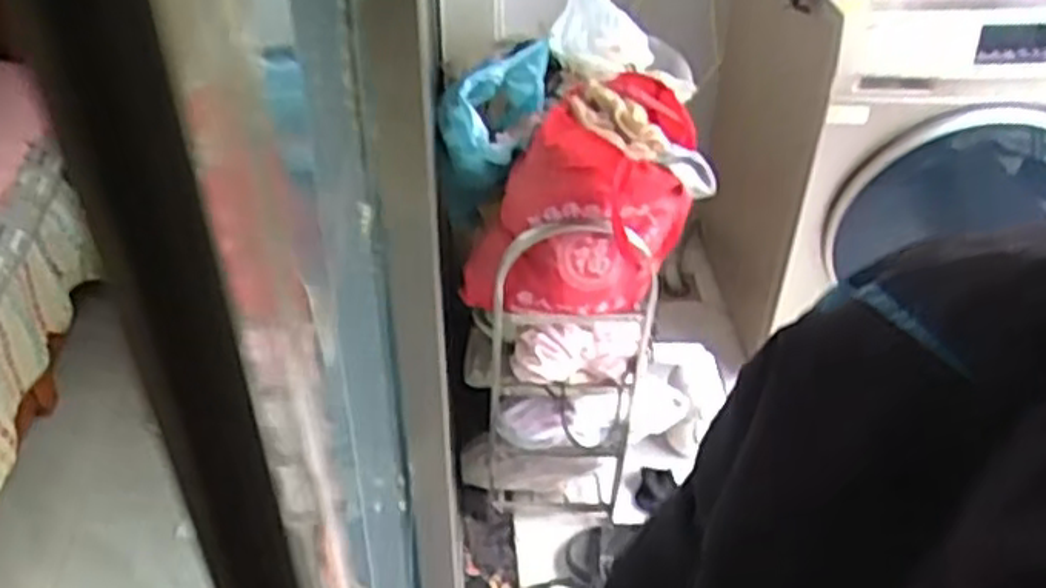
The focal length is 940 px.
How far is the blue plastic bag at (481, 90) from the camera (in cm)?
138.0
